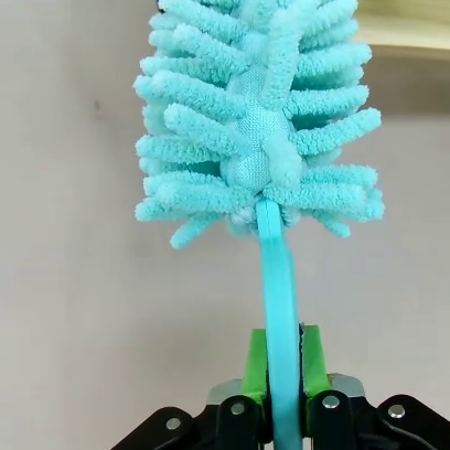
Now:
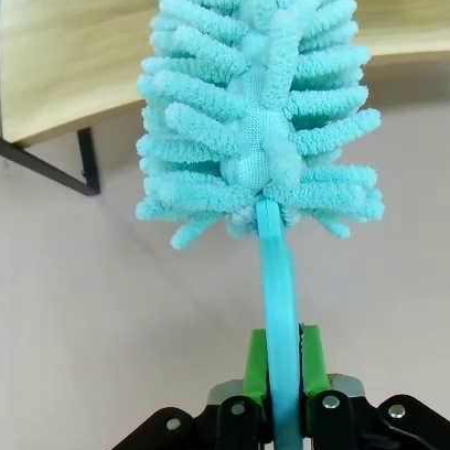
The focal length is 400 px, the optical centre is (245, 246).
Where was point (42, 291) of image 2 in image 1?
[121, 243]
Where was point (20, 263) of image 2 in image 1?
[99, 211]
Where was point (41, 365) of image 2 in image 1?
[106, 323]
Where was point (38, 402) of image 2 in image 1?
[95, 363]
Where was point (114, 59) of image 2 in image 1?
hidden
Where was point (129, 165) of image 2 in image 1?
hidden
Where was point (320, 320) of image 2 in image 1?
[399, 301]
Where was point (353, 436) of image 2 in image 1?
on the gripper
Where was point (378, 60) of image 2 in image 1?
out of view
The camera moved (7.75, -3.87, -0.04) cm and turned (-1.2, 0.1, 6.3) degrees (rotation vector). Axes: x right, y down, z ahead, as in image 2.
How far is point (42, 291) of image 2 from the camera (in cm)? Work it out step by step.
In image 1: (121, 243)
Lens distortion: too large to triangulate
Depth by eye ~ 32.9 cm
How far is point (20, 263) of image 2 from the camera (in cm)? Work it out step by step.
In image 1: (99, 211)
Lens distortion: too large to triangulate
Depth by eye ~ 32.7 cm
